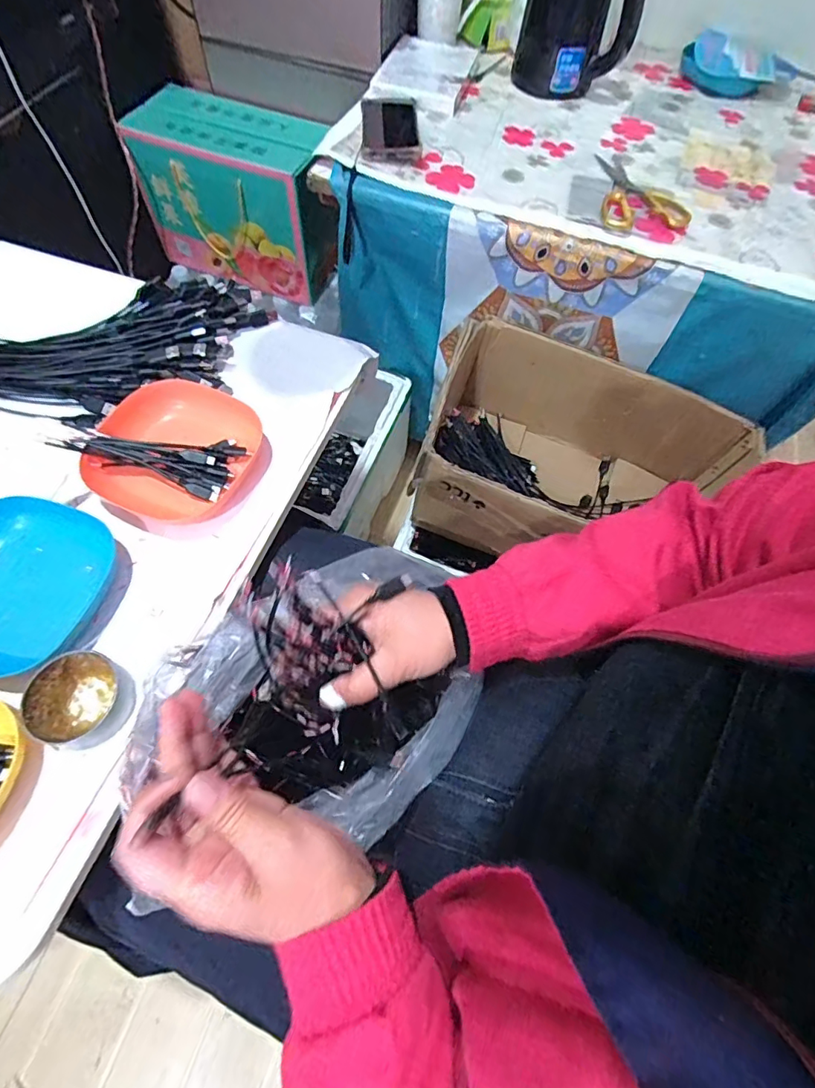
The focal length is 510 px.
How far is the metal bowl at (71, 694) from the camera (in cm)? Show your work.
Opposite edges: (21, 701), (136, 701)
Actual span ≈ 8.2 cm
Span in the image = 136 − 21 = 115 px
Depth = focal length × actual span ÷ span in the image = 510 × 8.2 ÷ 115 = 36.4 cm
